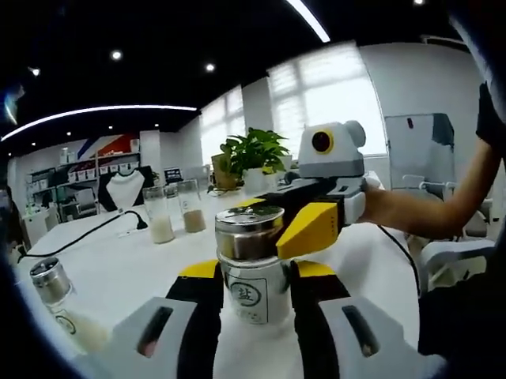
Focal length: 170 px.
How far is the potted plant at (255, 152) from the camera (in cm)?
94.4
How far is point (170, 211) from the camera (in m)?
0.640
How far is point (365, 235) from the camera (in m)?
0.247
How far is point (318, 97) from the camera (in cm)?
211.4
